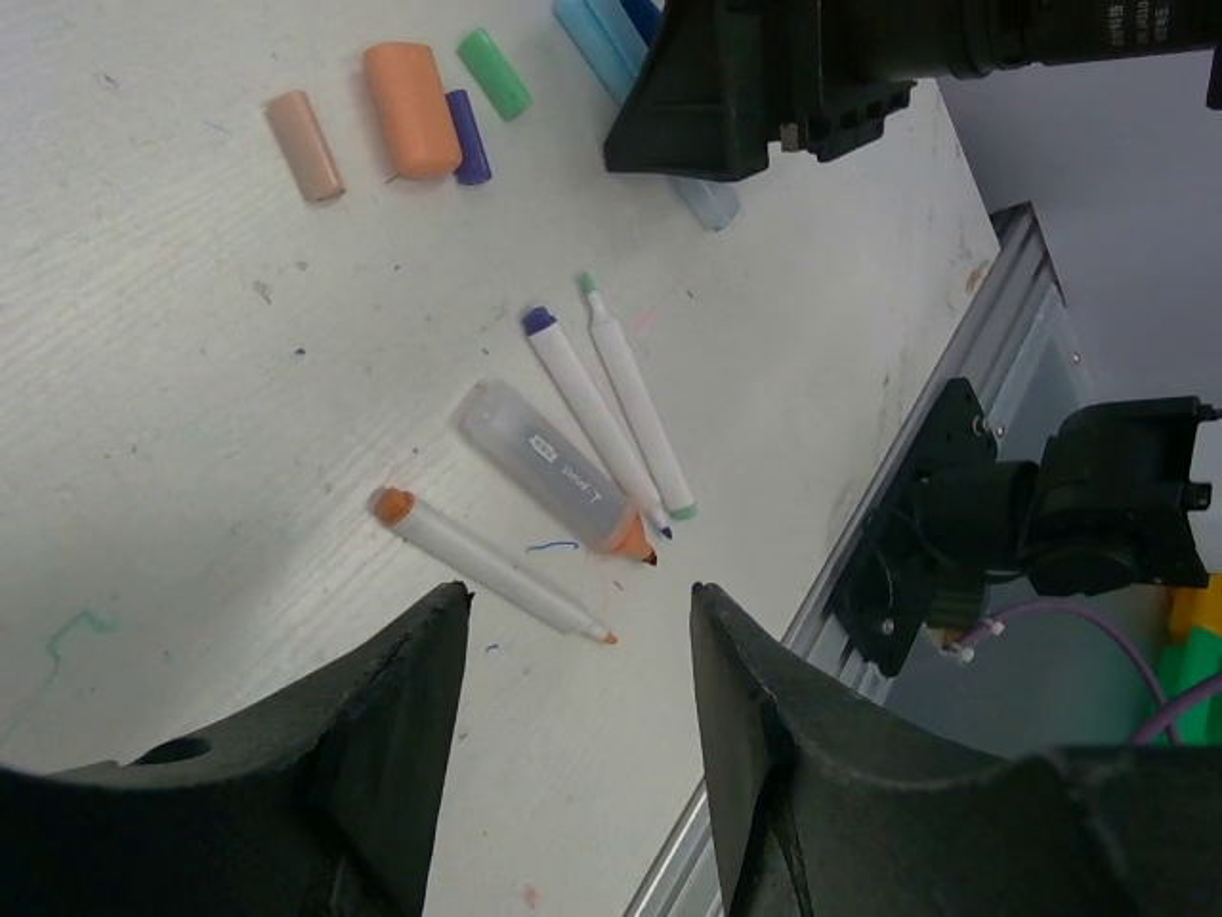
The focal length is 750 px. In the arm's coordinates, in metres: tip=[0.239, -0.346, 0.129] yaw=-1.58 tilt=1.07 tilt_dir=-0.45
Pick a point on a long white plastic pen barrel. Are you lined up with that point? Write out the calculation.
Long white plastic pen barrel: at (401, 511)
Where the gripper would land if lowered vertically: (365, 559)
Gap right in the image ≈ 0.008 m
Gap up in the image ≈ 0.015 m
Image right, in the arm's axes = (cos(yaw), sin(yaw)) = (cos(-1.58), sin(-1.58)) = (-0.009, -1.000)
Image up, in the arm's axes = (-sin(yaw), cos(yaw)) = (1.000, -0.009)
Move = gap right × image right + gap up × image up = 0.008 × (-0.009, -1.000) + 0.015 × (1.000, -0.009) = (0.015, -0.008) m
New position = tip + move = (0.239, -0.346) + (0.015, -0.008) = (0.254, -0.354) m
Length of the move = √(0.015² + (-0.008)²) = 0.017 m
Lined up (within 0.02 m)? 0.017 < 0.02, so yes
